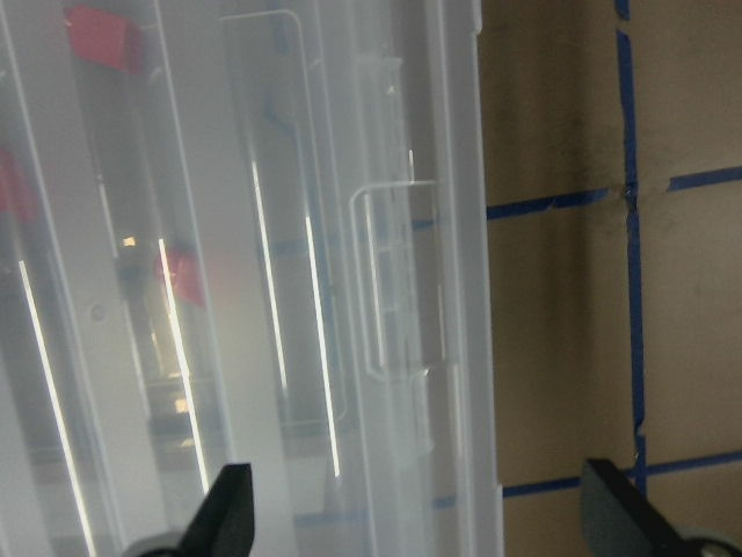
1. How would you describe where the red block @ x=19, y=200 is, relative to the fingers, on all three gripper axes?
A) right: 7.3 in, then up: 3.4 in, then forward: 4.3 in
B) left: 7.3 in, then down: 3.4 in, then forward: 4.3 in
C) right: 7.3 in, then down: 3.4 in, then forward: 4.3 in
D) left: 7.3 in, then up: 3.4 in, then forward: 4.3 in
D)
